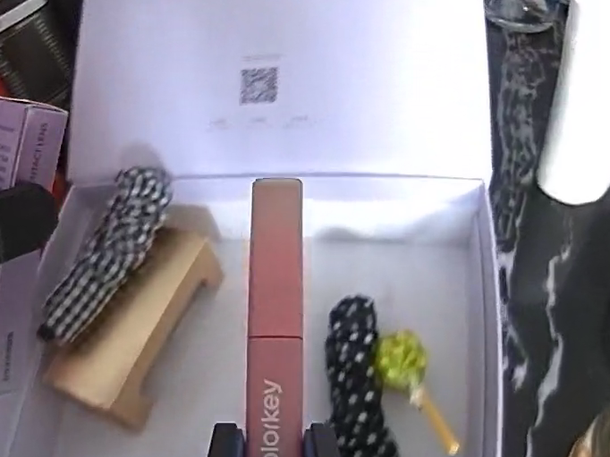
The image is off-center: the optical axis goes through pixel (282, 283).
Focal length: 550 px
Input: Where is the pink tube located with respect to the camera? Answer as x, y, z in inches, with axes x right, y down, z forward.
Output: (0.0, 0.9, 4.7)
Input: What are the camera-frame x, y, z coordinates of the small green pick, in inches? The axes are x right, y down, z forward.
Output: (2.3, 1.3, 9.3)
